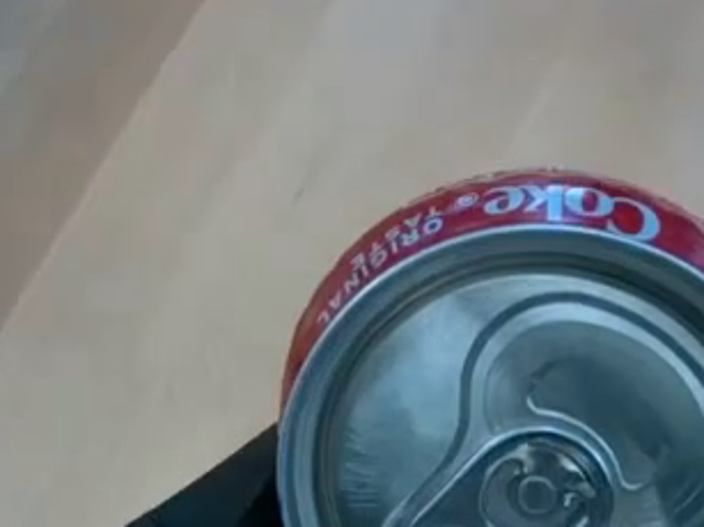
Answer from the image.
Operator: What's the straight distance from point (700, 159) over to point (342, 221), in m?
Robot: 0.149
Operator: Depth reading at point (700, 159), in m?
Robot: 0.296
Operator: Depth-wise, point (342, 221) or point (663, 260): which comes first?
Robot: point (663, 260)
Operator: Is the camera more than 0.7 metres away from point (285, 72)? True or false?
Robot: False
